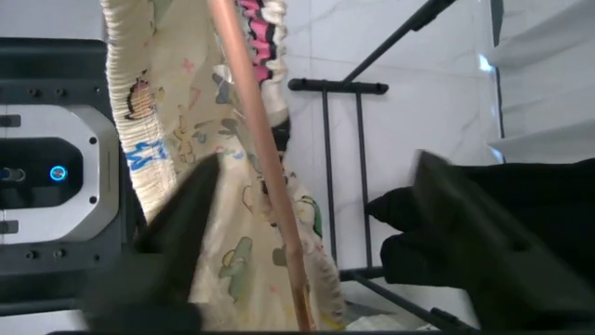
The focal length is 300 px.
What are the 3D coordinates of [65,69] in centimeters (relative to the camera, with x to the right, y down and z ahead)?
(-24.7, -10.4, 32.0)

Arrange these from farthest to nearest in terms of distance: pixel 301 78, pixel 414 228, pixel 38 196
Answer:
1. pixel 301 78
2. pixel 414 228
3. pixel 38 196

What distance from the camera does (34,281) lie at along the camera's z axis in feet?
0.955

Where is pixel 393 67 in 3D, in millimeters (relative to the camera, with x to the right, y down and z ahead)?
(417, -417, 1268)

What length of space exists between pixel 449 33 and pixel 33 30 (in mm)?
1509

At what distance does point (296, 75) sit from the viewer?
1.151 meters

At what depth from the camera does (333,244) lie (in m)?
1.119

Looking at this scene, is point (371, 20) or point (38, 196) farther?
point (371, 20)

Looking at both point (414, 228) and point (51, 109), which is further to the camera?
point (414, 228)

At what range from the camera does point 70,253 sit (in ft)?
0.994

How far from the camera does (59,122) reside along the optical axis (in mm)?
305

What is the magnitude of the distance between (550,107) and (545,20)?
0.338m

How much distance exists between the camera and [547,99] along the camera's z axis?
3.943ft

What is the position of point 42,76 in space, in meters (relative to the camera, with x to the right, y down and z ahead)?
(-0.273, -0.097, 0.322)

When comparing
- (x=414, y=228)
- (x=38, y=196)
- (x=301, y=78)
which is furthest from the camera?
(x=301, y=78)

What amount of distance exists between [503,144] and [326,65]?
34.22 inches

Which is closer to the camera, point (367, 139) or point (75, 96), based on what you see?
point (75, 96)

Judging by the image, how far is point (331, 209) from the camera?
113.0 centimetres

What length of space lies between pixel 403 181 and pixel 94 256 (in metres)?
1.134

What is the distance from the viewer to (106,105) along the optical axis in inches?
12.89

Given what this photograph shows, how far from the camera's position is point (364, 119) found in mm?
1208

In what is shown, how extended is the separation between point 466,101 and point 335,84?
648 millimetres

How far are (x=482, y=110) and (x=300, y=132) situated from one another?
872mm
